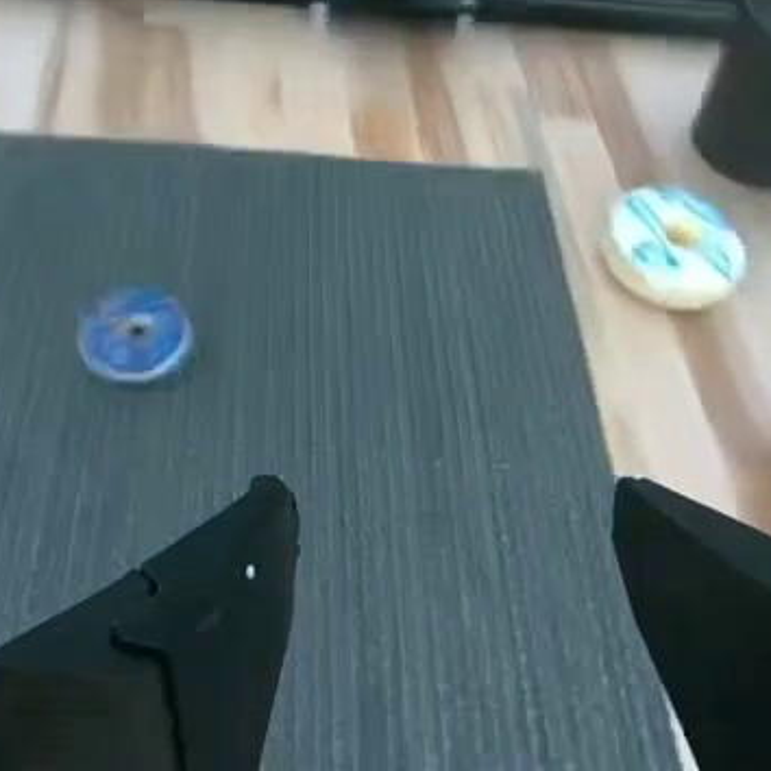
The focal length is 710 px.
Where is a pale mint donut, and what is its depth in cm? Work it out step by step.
Pixel: (684, 277)
Edge pixels: (606, 248), (743, 248)
Apparent span = 743 - 606 = 137 px
Physical span ≈ 7.9 cm
Depth = focal length * physical span / apparent span = 710 * 7.9 / 137 = 40.9 cm
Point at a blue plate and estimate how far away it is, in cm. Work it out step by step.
Pixel: (133, 332)
Edge pixels: (79, 335), (192, 335)
Apparent span = 192 - 79 = 113 px
Physical span ≈ 5.2 cm
Depth = focal length * physical span / apparent span = 710 * 5.2 / 113 = 32.7 cm
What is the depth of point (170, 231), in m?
0.38
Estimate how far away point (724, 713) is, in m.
0.08
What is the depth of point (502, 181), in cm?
44.8
